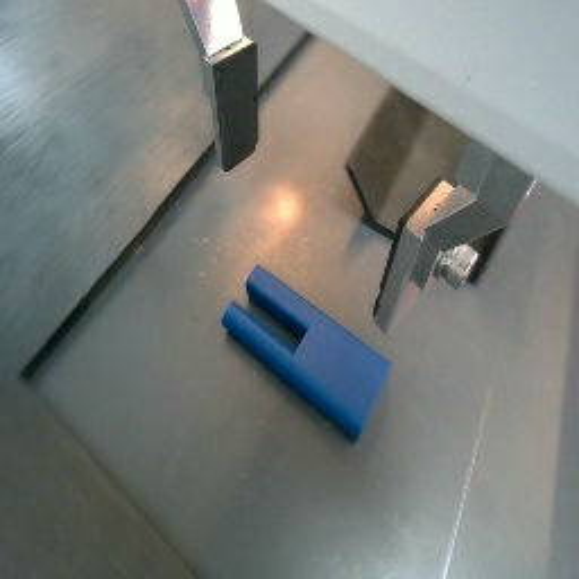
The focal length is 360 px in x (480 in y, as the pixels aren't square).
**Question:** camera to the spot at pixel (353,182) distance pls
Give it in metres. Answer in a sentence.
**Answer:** The range from the camera to the spot at pixel (353,182) is 0.253 metres.

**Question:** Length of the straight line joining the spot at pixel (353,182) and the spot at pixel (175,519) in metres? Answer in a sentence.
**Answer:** distance from the spot at pixel (353,182) to the spot at pixel (175,519) is roughly 0.196 metres

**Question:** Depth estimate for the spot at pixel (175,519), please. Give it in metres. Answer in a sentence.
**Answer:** The spot at pixel (175,519) is at a depth of 0.189 metres.

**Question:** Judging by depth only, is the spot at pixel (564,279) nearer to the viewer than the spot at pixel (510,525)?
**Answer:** No

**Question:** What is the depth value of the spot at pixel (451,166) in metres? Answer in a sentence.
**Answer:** The estimated depth of the spot at pixel (451,166) from the camera is 0.285 metres.

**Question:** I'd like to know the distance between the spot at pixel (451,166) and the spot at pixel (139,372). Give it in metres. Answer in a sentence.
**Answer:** The estimated distance from the spot at pixel (139,372) to the spot at pixel (451,166) is 0.262 metres.

